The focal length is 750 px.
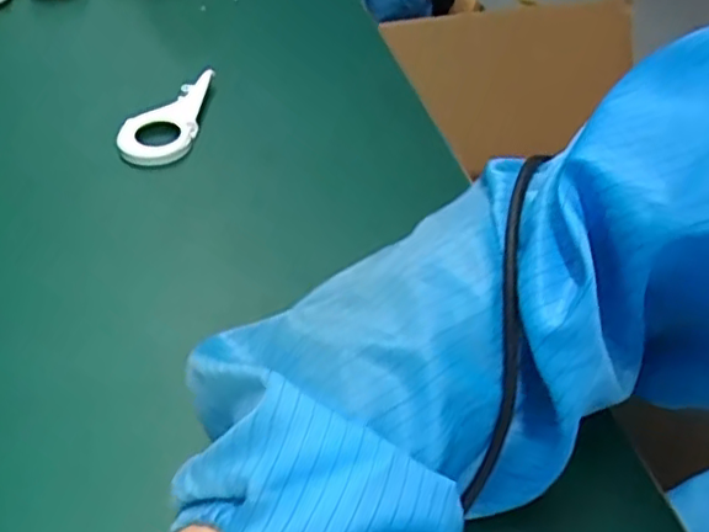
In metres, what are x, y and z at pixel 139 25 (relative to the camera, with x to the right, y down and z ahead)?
(-0.166, -0.186, 0.587)

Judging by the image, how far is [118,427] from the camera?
1.199 feet

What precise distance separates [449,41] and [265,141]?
68.7 cm

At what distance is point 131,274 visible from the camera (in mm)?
428

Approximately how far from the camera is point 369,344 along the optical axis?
25.7 cm

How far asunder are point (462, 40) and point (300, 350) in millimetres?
934

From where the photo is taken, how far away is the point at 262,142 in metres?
0.507

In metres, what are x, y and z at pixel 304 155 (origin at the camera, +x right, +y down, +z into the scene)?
(-0.033, -0.074, 0.507)

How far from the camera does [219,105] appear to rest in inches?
19.73

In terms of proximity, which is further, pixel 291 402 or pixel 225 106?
pixel 225 106

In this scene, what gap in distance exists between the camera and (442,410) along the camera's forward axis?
250 millimetres

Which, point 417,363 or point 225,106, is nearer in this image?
point 417,363

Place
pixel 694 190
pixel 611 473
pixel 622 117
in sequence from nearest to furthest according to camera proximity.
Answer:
pixel 694 190
pixel 622 117
pixel 611 473

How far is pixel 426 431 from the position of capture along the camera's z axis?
247mm

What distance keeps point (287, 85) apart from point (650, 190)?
13.63 inches

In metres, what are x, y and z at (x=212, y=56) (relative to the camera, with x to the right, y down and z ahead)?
(-0.102, -0.150, 0.542)

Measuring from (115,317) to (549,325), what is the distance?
25.5 cm

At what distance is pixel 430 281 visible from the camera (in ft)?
0.876

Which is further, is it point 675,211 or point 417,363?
point 417,363

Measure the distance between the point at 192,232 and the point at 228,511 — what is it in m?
0.251

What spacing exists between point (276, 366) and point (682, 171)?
14.7cm

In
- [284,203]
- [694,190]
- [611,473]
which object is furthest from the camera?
[284,203]

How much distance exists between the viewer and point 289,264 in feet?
1.509
